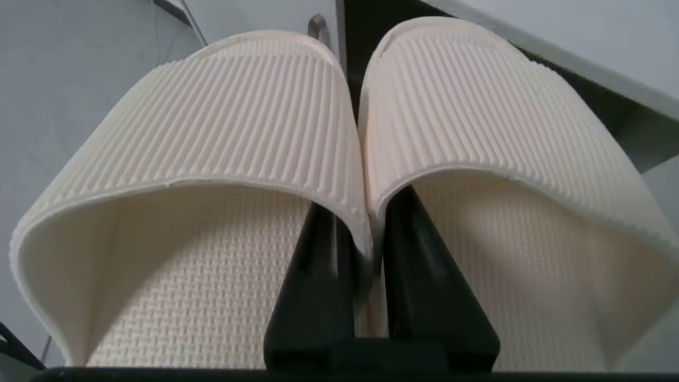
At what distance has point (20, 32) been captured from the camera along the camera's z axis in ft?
4.98

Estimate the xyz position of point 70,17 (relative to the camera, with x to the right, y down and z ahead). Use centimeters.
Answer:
(-117.1, -75.8, 153.1)

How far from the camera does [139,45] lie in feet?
4.69

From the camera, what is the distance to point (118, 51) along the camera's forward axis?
1.43m

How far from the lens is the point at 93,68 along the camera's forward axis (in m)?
1.41

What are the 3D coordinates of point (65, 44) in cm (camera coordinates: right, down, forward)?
(-115.1, -61.8, 147.4)

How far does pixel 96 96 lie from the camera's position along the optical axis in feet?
4.46

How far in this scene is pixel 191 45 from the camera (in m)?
1.27

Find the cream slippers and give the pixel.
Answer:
[244, 138]

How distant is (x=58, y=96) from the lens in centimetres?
138.0

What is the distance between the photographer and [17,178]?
126.7cm
